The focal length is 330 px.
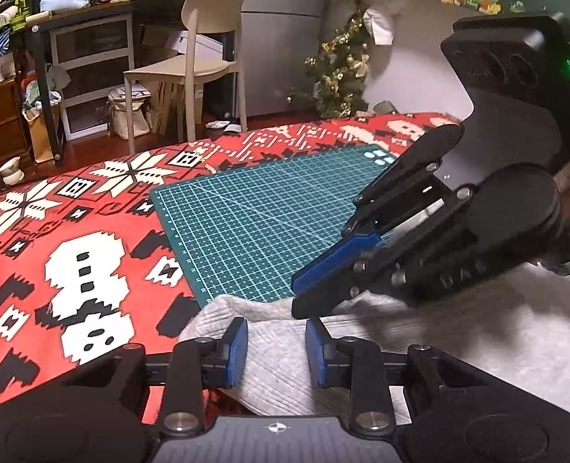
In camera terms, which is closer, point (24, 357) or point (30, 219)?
point (24, 357)

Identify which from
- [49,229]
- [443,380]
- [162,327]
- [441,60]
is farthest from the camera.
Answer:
[441,60]

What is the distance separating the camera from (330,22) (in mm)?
1525

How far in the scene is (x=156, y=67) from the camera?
3.356 ft

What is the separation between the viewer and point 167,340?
0.18 m

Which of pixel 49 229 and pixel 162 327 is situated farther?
pixel 49 229

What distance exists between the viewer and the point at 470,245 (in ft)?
0.38

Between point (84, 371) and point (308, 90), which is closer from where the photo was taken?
point (84, 371)

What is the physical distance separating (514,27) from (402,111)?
151.9 centimetres

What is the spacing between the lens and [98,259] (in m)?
0.22

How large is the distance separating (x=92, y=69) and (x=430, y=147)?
1830 mm

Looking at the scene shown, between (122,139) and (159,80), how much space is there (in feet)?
2.12

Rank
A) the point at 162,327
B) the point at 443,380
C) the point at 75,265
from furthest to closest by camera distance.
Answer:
the point at 75,265 → the point at 162,327 → the point at 443,380

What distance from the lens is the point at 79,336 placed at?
0.17 m

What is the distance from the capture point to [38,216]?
0.831 ft

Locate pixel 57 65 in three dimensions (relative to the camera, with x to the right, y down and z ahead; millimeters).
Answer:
(-1145, -868, 1204)

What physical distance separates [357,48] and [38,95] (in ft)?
5.14

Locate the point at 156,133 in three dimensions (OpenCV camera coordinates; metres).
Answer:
(-0.664, -0.517, 1.554)

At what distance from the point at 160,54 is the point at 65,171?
2.502 feet

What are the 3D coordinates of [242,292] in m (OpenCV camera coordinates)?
(-0.028, 0.041, 0.213)

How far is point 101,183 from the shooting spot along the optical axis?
30.4 cm

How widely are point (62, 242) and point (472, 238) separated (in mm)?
288

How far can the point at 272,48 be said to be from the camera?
1.53m
